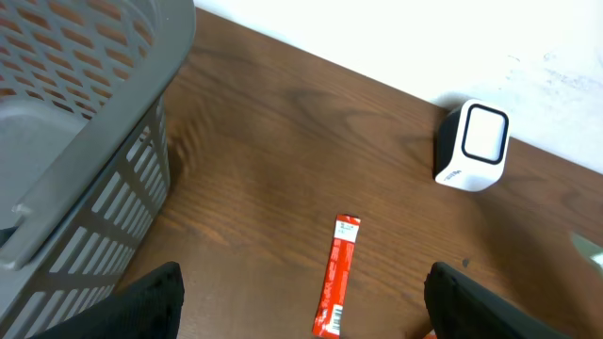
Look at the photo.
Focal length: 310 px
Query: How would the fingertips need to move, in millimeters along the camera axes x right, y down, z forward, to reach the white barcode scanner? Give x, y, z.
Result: 252, -76, 360
